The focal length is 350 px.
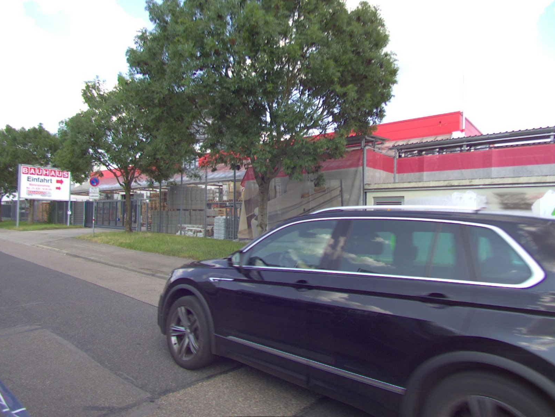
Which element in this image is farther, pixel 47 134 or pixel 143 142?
pixel 47 134

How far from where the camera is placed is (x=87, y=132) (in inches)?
708

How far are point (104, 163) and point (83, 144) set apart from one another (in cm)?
141

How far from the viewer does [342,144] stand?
964cm

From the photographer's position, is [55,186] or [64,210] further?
[64,210]

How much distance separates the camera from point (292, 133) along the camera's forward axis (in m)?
9.48

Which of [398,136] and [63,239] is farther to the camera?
[398,136]

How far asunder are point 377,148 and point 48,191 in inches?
1204

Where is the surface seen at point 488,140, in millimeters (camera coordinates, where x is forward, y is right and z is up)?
(13971, 8326, 2616)

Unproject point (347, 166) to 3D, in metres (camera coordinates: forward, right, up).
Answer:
(14.15, 2.82, 1.66)

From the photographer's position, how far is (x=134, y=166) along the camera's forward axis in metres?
18.3

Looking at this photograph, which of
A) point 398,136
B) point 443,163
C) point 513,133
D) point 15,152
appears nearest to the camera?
point 513,133

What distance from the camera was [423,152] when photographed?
15.6 metres

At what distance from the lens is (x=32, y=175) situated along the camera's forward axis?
3049 cm

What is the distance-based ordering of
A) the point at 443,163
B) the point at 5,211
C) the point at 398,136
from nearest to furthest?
the point at 443,163 → the point at 398,136 → the point at 5,211

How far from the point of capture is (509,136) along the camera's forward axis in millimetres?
15089

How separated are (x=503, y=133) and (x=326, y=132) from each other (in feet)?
23.5

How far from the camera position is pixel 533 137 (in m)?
13.9

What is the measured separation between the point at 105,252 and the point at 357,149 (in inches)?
429

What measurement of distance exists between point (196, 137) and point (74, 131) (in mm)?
8161

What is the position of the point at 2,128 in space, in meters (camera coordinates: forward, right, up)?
(32.09, -26.23, 7.44)

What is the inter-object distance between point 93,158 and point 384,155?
1444cm

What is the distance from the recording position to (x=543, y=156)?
12.7 m
